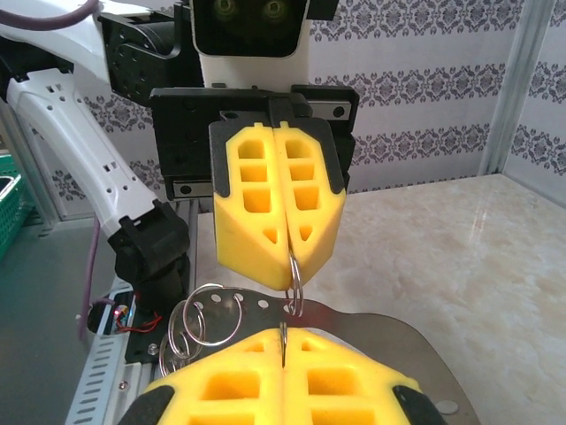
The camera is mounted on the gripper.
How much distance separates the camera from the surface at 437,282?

513 mm

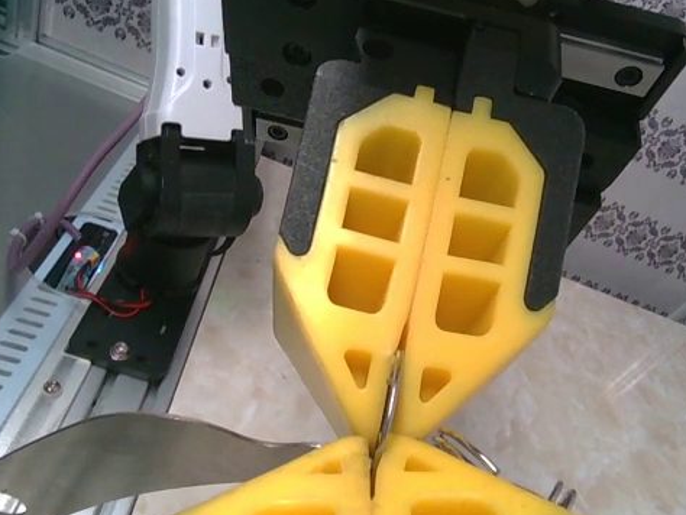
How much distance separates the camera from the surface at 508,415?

538 mm

